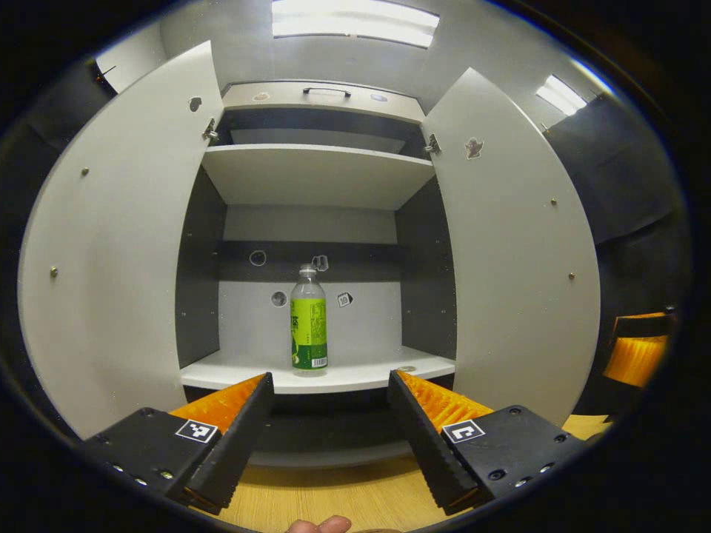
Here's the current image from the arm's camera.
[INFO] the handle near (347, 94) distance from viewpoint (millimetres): 425
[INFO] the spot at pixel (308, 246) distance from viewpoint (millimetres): 576
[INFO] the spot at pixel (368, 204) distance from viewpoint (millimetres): 610
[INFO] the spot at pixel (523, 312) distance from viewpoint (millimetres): 244
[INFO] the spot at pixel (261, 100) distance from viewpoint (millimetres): 368
